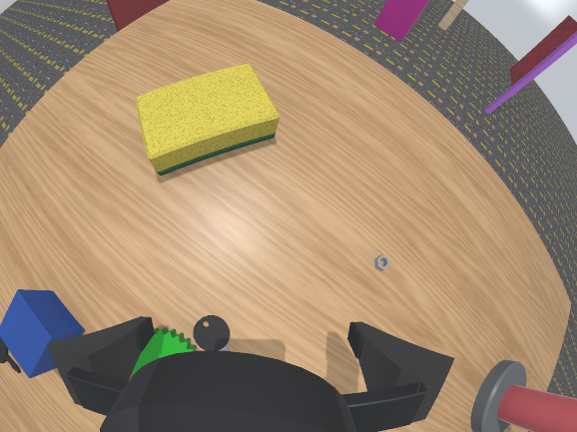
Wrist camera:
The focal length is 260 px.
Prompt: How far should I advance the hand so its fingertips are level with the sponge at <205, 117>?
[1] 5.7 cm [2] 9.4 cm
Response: [1]

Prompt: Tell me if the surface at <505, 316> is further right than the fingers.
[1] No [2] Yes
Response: [2]

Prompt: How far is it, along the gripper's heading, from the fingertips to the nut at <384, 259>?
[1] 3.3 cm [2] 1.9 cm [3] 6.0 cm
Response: [3]

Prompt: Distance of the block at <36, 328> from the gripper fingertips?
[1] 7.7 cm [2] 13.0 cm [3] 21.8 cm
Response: [2]

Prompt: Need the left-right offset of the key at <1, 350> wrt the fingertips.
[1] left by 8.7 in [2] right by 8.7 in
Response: [1]

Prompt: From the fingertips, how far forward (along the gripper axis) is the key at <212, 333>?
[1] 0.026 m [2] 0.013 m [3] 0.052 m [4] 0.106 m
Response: [1]

